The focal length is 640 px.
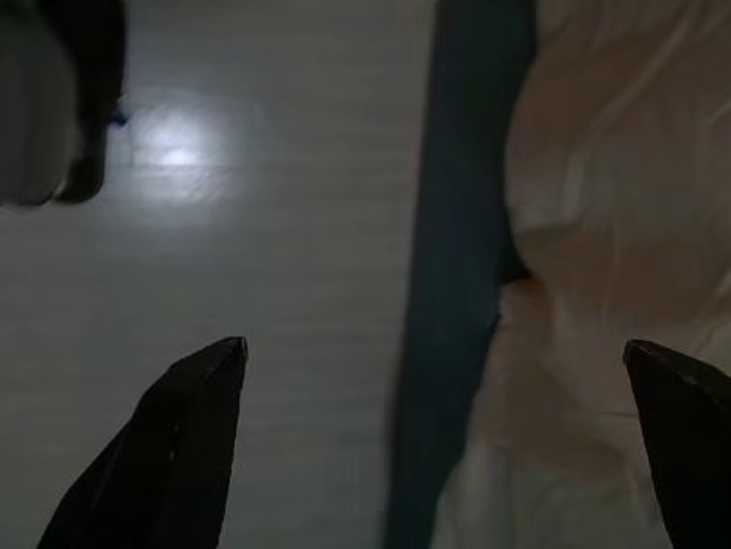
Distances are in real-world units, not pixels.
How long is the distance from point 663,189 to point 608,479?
182 mm

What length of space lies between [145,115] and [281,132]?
0.119 metres

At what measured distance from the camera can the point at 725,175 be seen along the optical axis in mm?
289

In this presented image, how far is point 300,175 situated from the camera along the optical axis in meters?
0.611

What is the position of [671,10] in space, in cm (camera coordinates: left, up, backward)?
(-15.7, 13.5, -32.4)

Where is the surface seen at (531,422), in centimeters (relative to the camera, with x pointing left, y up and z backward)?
(-12.7, -11.3, -48.6)

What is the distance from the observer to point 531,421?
0.486 metres

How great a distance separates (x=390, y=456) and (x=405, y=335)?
0.164 metres

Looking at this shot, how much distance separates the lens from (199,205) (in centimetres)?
60.6

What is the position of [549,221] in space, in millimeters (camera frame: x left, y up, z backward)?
(-133, 38, -462)

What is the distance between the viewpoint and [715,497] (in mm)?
82

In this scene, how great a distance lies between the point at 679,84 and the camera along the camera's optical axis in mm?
310

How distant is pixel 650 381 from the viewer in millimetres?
103

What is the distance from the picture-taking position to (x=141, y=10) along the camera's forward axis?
53.7 cm

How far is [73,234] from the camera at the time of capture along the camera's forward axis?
1.956 ft

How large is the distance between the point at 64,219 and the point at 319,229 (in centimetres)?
23.2

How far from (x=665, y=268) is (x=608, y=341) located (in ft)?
0.219

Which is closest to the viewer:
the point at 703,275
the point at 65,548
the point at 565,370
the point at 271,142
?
the point at 65,548

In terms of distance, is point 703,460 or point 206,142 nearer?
point 703,460

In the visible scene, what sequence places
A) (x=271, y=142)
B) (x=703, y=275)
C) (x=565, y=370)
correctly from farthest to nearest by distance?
(x=271, y=142) > (x=565, y=370) > (x=703, y=275)

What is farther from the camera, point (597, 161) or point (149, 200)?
point (149, 200)

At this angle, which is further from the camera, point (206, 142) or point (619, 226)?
point (206, 142)

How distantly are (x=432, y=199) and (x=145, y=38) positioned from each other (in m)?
0.297
